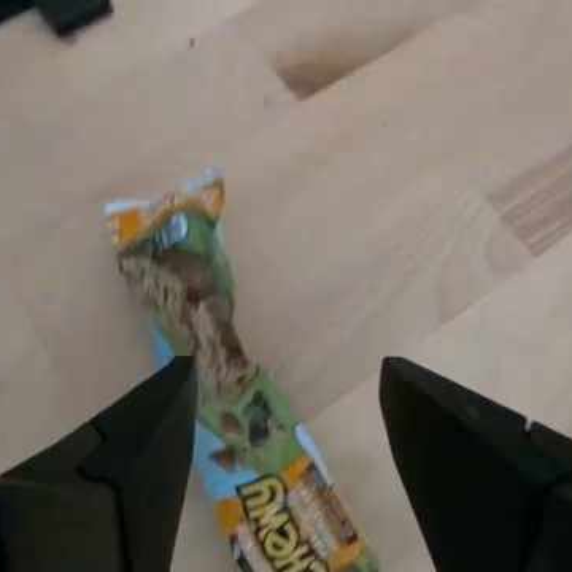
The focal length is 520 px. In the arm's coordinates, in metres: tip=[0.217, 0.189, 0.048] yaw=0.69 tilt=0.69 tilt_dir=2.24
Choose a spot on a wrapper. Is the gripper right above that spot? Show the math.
Wrapper: pixel (289, 529)
Spot straight below the gripper: (276, 397)
Offset right in the image ≈ 0.003 m
Offset up in the image ≈ -0.035 m
Image right, in the arm's axes = (cos(yaw), sin(yaw)) = (cos(0.69), sin(0.69)) = (0.771, 0.637)
Image up, in the arm's axes = (-sin(yaw), cos(yaw)) = (-0.637, 0.771)
Move = offset right · image right + offset up · image up = 0.003 · (0.771, 0.637) + (-0.035) · (-0.637, 0.771) = (0.025, -0.025) m
Goal = tip + move = (0.217, 0.189) + (0.025, -0.025) = (0.242, 0.164) m
Length of the move = √(0.025² + (-0.025)²) = 0.035 m
Lined up (within 0.02 m)? 0.035 ≥ 0.02, so no
